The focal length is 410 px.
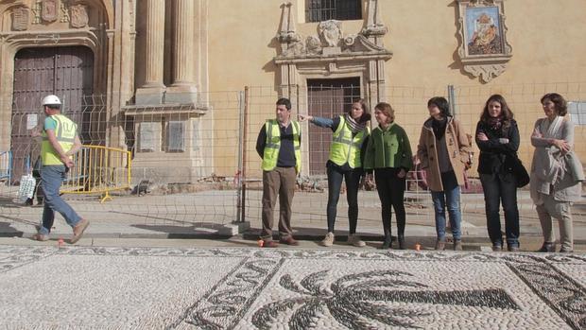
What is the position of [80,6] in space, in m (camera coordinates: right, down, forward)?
(-6.58, -4.92, 12.79)

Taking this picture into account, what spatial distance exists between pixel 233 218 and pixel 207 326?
4.51m

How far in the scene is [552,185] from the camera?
3.91 metres

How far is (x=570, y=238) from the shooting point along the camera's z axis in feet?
12.6

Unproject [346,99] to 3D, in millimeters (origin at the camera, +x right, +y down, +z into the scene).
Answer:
(1587, -1938, 12266)

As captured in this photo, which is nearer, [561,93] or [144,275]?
[144,275]

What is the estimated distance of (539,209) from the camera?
13.4 feet

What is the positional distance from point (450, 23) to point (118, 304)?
38.2 ft

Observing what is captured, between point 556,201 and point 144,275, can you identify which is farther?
point 556,201

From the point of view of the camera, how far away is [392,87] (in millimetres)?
11523

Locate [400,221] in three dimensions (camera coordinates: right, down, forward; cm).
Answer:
(113, 59, 433)

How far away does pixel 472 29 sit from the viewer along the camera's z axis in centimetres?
1136

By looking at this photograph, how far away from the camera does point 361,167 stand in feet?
15.1

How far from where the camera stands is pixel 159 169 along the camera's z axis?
35.1ft

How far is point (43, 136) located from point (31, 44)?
10.2m

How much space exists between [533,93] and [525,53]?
3.66 ft

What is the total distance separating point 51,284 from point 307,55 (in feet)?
33.0

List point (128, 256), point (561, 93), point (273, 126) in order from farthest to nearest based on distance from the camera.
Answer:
point (561, 93) > point (273, 126) > point (128, 256)

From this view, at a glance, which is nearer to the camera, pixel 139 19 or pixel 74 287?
pixel 74 287

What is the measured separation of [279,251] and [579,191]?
2.87m

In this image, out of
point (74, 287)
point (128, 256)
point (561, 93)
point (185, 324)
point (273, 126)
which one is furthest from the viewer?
point (561, 93)

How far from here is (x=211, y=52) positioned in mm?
12398

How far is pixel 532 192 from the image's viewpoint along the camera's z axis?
13.5ft
